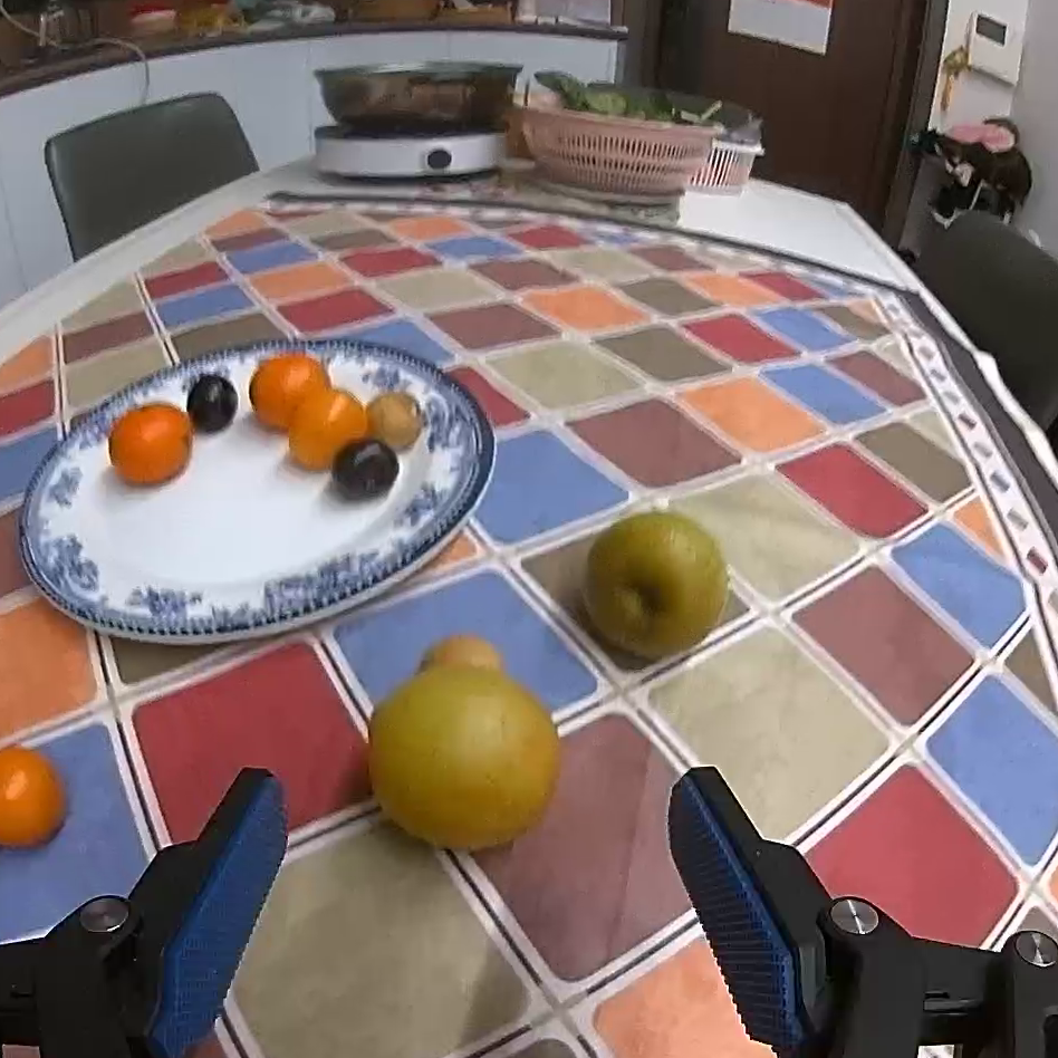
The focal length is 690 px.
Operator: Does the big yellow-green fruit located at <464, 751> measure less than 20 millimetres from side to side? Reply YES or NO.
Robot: NO.
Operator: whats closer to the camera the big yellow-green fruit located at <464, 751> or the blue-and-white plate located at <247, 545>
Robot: The big yellow-green fruit.
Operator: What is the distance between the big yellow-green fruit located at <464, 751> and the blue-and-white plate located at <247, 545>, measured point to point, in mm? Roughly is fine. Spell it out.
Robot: One hundred forty-nine millimetres.
